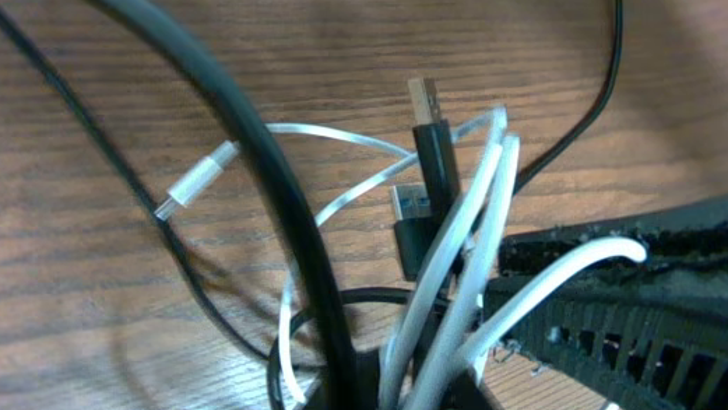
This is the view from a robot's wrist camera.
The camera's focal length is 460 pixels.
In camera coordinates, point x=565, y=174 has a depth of 27.9 cm.
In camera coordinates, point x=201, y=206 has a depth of 20.5 cm.
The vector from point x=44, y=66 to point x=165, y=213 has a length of 7.2 cm.
